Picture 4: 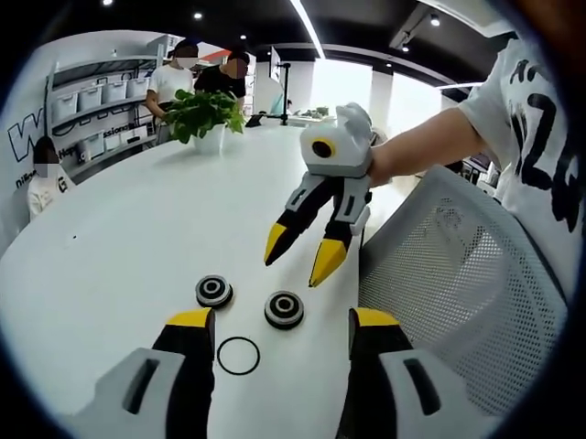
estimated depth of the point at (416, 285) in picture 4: 18.6 cm
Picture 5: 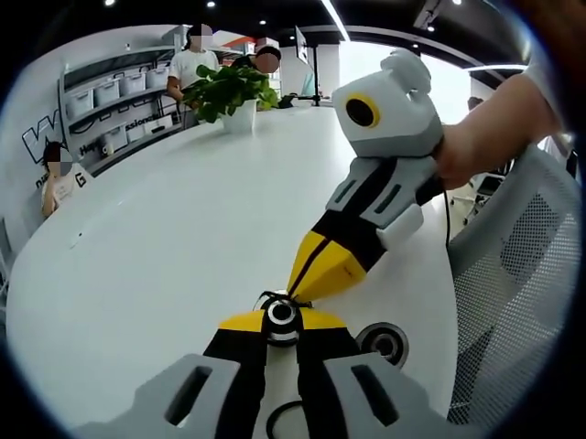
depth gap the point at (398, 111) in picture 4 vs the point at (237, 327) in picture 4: 380.8 cm
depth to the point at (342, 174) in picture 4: 21.9 cm
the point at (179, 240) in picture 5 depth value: 21.8 cm
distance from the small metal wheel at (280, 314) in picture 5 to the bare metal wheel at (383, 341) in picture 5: 7.4 cm
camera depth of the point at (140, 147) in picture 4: 184.1 cm
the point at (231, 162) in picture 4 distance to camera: 66.0 cm
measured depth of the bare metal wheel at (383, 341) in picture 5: 10.1 cm
